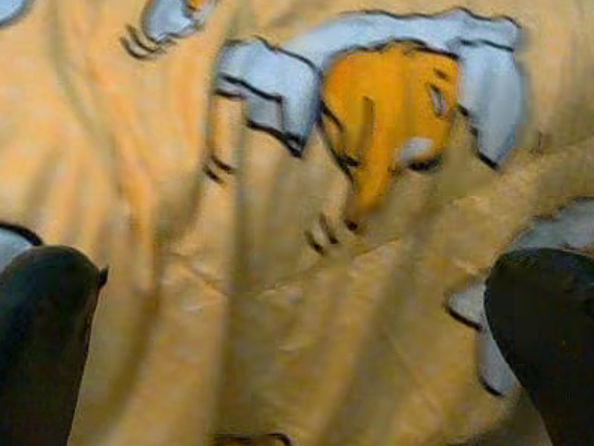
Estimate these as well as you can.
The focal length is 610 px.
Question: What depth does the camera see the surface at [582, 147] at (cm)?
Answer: 61.8 centimeters.

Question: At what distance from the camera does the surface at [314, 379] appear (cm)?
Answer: 47.4 centimeters.

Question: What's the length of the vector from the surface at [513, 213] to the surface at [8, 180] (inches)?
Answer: 16.6 inches.

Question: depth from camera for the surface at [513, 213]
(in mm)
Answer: 558 millimeters.

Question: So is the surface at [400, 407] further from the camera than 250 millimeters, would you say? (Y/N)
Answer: Y.

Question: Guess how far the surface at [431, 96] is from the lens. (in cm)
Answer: 50.7 centimeters.

